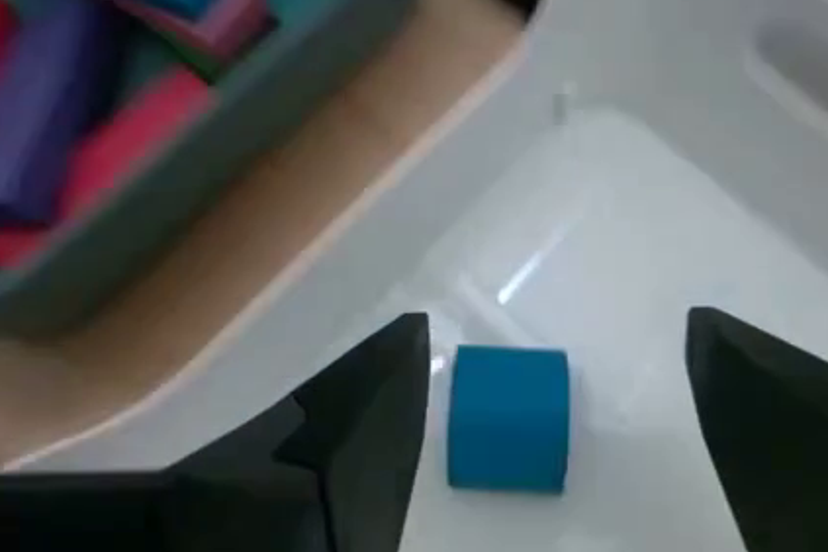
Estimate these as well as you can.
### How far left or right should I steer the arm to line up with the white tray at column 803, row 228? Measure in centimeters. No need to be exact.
8 cm to the right

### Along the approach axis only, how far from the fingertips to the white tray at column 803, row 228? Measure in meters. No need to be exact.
about 0.07 m

